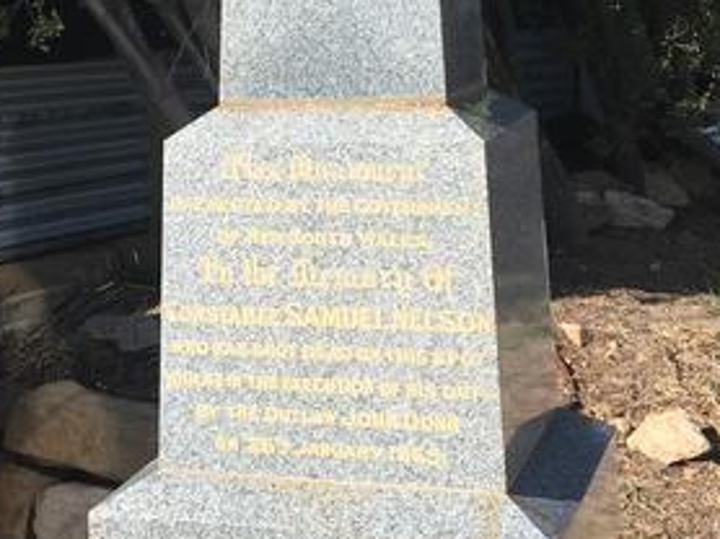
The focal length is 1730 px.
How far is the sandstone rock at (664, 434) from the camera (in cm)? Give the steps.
Edges: (625, 445), (713, 445)
Real size ≈ 30.7 cm
Size in the image = 713 - 625 = 88 px
Depth = focal length · real size / size in the image = 1730 · 30.7 / 88 = 603.5 cm
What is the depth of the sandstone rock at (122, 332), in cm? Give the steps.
Edges: (84, 332), (159, 332)
Real size ≈ 28.5 cm
Size in the image = 159 - 84 = 75 px
Depth = focal length · real size / size in the image = 1730 · 28.5 / 75 = 657.4 cm
